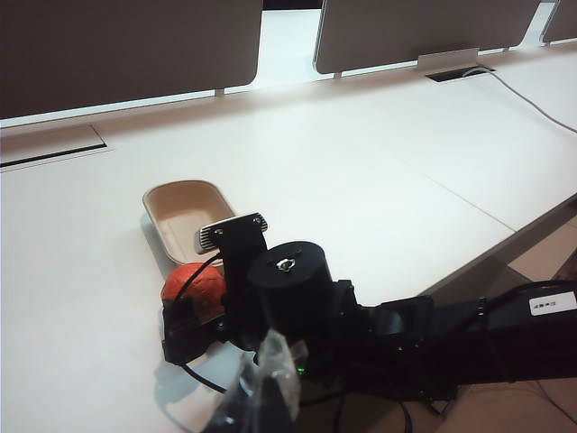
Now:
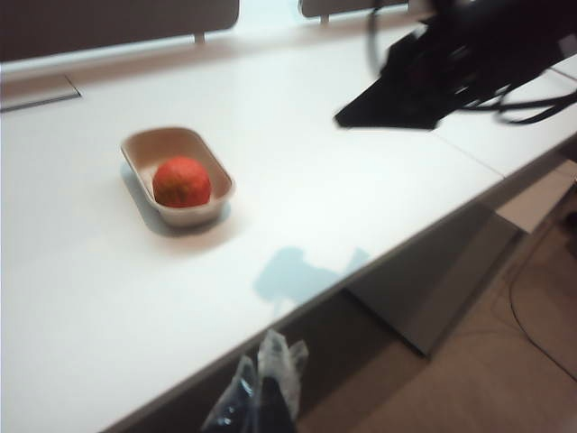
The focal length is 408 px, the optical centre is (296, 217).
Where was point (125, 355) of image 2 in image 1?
[137, 413]
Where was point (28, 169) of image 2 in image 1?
[52, 217]
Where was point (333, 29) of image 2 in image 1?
[346, 83]
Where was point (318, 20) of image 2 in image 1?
[332, 75]
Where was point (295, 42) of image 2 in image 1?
[310, 97]
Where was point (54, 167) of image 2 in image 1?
[77, 216]
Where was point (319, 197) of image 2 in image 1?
[332, 250]
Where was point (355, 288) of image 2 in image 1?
hidden
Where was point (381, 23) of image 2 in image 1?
[391, 80]
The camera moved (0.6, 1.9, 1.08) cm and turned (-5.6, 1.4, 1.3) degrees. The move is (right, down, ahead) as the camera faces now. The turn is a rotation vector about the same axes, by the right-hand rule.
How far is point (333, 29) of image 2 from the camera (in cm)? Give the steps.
Match in image 1: (346, 83)
Lens distortion: small
Corrected for the turn = (346, 83) rotated by (5.6, -1.4, -1.3) degrees = (334, 37)
Parallax in y = 37 - 29 = 8 px, too small to triangulate
Depth ≈ 114.4 cm
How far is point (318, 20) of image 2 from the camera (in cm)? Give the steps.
Match in image 1: (332, 75)
Lens distortion: small
Corrected for the turn = (332, 75) rotated by (5.6, -1.4, -1.3) degrees = (319, 28)
Parallax in y = 28 - 20 = 8 px, too small to triangulate
Depth ≈ 117.5 cm
